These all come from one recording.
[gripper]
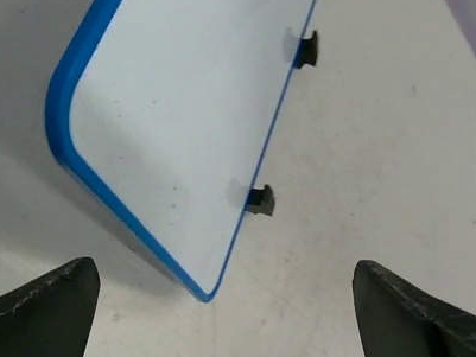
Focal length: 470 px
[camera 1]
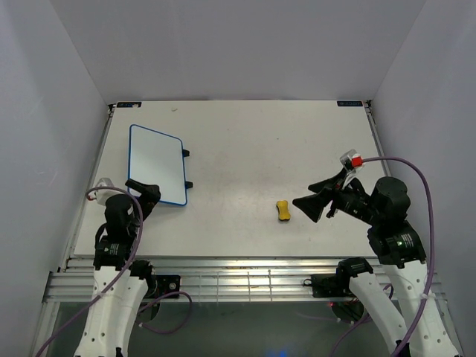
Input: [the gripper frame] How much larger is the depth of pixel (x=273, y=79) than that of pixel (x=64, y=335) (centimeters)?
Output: 22.0
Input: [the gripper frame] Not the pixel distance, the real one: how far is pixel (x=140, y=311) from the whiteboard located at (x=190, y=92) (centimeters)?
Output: 15.7
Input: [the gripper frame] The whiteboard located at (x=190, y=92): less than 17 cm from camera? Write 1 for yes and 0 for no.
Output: 0
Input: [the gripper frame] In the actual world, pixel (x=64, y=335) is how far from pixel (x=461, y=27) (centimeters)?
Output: 69.2
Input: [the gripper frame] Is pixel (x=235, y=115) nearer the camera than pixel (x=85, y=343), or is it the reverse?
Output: pixel (x=85, y=343)
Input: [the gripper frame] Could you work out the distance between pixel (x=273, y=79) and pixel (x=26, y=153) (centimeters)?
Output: 17.4
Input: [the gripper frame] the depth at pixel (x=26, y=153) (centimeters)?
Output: 26.7
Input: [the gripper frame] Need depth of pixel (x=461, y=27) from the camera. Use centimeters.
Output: 65.9
